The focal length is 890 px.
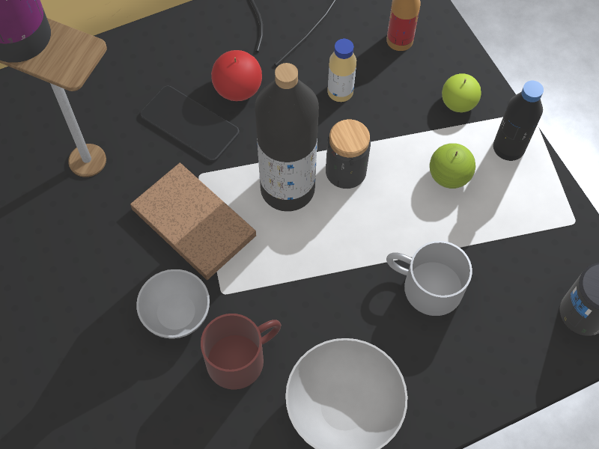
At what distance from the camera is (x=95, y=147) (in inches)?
57.47

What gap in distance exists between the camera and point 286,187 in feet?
4.418

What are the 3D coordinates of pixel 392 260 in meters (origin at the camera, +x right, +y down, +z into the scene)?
(0.140, 0.053, 1.339)

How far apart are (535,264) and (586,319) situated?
0.446 ft

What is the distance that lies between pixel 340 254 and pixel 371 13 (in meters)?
0.477

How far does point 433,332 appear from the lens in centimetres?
133.2

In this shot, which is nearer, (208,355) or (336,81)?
(208,355)

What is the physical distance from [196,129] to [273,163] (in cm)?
23.8

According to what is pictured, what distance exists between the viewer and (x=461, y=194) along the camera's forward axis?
1434mm

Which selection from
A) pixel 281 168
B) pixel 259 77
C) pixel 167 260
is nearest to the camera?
pixel 281 168

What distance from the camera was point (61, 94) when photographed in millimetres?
1276

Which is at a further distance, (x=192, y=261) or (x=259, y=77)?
(x=259, y=77)

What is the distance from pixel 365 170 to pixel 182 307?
358 mm

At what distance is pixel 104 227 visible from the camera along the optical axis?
140.5 centimetres

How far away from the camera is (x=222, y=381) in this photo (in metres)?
1.264

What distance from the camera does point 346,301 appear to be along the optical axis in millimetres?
1353

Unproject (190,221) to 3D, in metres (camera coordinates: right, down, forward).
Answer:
(-0.169, -0.004, 1.386)
